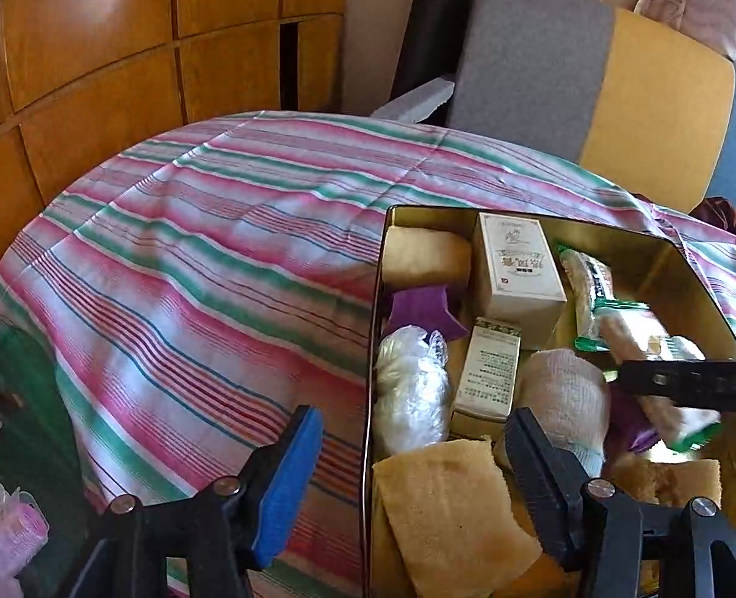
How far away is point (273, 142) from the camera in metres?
0.503

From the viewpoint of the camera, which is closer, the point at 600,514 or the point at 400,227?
the point at 600,514

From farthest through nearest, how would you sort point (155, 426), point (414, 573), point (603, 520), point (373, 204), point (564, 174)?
point (564, 174) → point (373, 204) → point (155, 426) → point (414, 573) → point (603, 520)

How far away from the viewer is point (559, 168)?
44.5 centimetres

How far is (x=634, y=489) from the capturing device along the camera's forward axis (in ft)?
0.444

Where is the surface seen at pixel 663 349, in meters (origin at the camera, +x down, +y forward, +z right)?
(0.030, 0.177, 0.181)

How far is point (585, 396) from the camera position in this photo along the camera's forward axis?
16.6cm

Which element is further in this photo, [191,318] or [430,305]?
[191,318]

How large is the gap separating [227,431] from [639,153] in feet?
3.432

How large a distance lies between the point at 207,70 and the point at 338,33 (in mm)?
615

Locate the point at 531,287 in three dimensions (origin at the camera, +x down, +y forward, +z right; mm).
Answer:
(-8, 221, 103)

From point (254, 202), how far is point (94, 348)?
226mm

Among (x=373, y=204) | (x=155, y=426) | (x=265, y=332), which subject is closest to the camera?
(x=155, y=426)

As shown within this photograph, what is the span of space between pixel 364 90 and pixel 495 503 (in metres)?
1.430

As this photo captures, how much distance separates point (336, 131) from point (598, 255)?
39.8cm

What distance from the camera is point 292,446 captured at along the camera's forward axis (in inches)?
3.71

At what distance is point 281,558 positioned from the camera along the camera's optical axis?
15.3 cm

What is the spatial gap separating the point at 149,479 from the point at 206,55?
2.878 ft

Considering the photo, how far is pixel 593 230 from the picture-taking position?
284 mm

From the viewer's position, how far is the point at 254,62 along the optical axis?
0.831 metres

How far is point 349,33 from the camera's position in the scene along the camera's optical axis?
113.2 centimetres

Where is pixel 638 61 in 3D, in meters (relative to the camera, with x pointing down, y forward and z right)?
(-0.619, 0.617, 0.653)
